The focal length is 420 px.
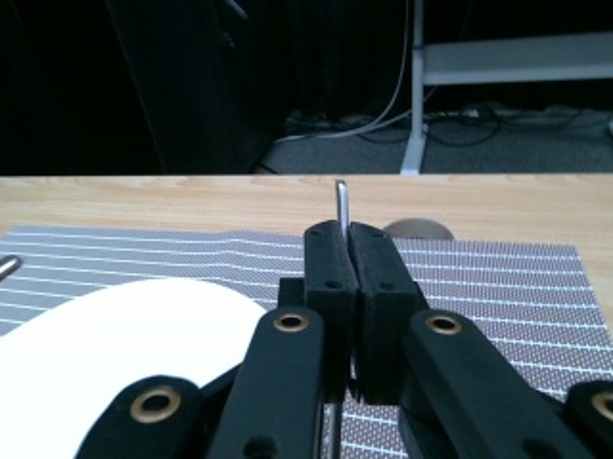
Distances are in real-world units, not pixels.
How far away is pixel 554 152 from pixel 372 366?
1.684 m

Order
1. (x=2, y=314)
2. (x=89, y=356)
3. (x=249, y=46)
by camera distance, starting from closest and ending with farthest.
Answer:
(x=89, y=356), (x=2, y=314), (x=249, y=46)

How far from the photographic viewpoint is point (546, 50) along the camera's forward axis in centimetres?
138.1

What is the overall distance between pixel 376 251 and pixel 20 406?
221 millimetres

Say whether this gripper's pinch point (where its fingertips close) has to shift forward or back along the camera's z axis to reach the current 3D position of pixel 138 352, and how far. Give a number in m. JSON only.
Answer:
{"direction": "forward", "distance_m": 0.117}

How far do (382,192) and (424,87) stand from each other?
1503mm

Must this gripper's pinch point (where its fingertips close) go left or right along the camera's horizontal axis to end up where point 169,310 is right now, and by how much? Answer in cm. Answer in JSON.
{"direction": "left", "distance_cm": 8.9}

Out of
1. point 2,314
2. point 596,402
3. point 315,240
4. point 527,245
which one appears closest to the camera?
point 596,402

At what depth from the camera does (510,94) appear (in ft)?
5.777

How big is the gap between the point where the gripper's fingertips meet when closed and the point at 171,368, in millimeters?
147

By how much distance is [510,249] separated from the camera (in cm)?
25.5

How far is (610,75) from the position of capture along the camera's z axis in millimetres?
1352

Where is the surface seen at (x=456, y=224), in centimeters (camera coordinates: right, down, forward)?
(10.3, -0.3, 28.4)

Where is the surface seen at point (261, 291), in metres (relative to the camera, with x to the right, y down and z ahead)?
(-0.028, 0.039, 0.260)

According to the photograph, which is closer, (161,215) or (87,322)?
(87,322)

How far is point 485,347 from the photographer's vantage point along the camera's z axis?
0.213ft

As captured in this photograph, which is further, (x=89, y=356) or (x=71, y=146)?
(x=71, y=146)

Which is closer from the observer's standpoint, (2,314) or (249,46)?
(2,314)

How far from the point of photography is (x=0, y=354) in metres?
0.229

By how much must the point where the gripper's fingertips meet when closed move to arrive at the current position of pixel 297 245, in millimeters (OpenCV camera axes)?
(-15, 3, 178)

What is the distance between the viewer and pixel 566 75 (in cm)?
139.6

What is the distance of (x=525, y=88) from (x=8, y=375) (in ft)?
6.453

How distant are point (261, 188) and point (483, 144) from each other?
1.465 metres

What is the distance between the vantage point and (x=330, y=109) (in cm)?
200.3

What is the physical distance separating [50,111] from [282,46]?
0.999 m

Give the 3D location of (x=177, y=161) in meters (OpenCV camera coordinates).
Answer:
(-0.470, -0.248, 1.513)

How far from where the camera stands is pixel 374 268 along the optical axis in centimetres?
8.5
